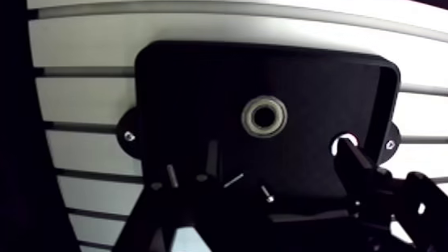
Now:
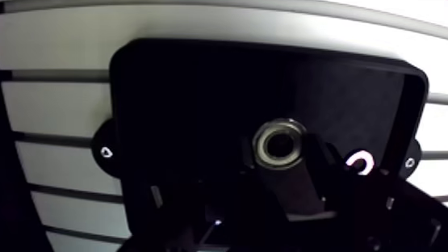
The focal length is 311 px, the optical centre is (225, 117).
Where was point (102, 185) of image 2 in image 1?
[123, 167]
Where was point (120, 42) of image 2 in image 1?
[142, 43]
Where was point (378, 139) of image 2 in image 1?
[359, 123]
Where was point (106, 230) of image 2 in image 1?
[124, 210]
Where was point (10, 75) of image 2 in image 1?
[42, 72]
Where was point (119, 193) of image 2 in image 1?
[140, 173]
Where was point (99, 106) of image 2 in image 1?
[124, 96]
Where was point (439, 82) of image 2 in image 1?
[412, 74]
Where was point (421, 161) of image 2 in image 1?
[402, 144]
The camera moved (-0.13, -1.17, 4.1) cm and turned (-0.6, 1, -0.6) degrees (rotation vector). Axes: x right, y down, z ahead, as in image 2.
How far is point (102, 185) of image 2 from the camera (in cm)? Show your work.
Same point in image 1: (123, 167)
Lens distortion: too large to triangulate
Estimated depth ≈ 22.2 cm
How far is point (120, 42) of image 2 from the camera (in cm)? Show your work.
Same point in image 1: (142, 43)
Lens distortion: too large to triangulate
Estimated depth ≈ 17.7 cm
